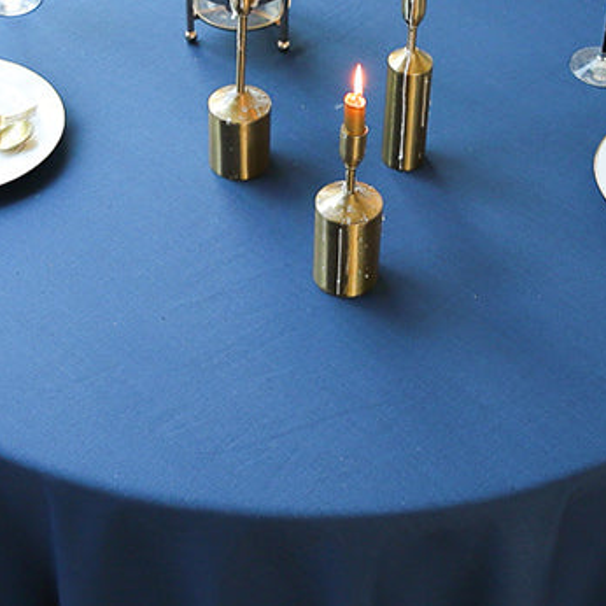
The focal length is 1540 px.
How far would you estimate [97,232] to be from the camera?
5.15 ft

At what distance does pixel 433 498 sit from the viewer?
4.41 ft

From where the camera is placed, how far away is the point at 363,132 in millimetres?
1426

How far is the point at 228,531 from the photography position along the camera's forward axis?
4.45ft

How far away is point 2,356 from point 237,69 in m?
0.43

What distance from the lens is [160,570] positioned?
4.71 feet

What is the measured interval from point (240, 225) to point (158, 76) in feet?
0.91

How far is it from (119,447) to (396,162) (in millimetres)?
472

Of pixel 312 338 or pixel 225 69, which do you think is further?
pixel 225 69

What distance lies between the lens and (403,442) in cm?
138

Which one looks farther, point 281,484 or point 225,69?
point 225,69

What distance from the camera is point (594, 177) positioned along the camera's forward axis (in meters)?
1.63

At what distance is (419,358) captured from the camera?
1.45 m

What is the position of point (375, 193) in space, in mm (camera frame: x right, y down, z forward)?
(70, -106, 1489)

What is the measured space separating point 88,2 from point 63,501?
73cm

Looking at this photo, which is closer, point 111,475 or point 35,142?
point 111,475

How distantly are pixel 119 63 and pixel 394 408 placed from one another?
1.99 ft

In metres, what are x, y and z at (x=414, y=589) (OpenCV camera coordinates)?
(0.10, 0.26, 1.44)

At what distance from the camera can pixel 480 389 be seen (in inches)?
56.0

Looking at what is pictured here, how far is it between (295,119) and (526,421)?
0.49m

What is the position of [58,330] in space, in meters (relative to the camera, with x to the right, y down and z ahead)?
(-0.23, 0.03, 1.47)
